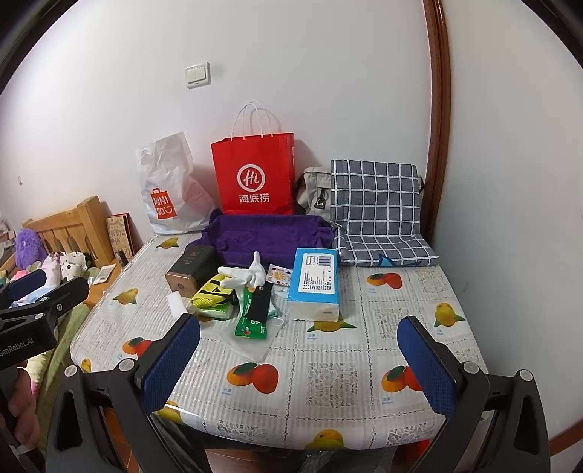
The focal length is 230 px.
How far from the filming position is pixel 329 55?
563 mm

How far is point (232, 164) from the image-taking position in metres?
0.650

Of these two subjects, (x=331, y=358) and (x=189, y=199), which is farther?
(x=189, y=199)

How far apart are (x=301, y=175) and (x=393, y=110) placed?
1.264 ft

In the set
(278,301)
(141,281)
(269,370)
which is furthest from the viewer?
(141,281)

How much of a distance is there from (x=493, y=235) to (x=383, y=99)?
526 mm

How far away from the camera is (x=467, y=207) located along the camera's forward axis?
1.770 ft

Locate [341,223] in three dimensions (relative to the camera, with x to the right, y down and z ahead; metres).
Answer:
(0.136, -0.037, 0.626)

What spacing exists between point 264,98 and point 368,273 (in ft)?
2.006

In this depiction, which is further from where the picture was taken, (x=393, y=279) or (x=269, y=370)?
(x=393, y=279)

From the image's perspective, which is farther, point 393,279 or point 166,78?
point 166,78

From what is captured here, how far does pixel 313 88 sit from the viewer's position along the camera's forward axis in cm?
62.7

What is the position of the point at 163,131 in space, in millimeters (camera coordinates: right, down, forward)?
(-481, -401, 712)

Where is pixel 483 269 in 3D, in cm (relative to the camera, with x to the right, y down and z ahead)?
(51.0, 8.1, 45.8)

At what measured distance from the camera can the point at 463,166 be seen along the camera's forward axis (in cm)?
53.7

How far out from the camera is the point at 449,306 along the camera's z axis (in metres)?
0.396

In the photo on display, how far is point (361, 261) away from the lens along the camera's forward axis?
0.520 m

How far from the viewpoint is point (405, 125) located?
650 mm

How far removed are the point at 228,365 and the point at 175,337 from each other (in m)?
0.310

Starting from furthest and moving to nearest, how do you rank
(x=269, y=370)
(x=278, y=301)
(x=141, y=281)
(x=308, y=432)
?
(x=141, y=281)
(x=278, y=301)
(x=269, y=370)
(x=308, y=432)

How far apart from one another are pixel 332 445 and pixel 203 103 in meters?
0.938

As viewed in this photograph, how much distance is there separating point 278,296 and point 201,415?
0.285m

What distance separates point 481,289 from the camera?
457 millimetres
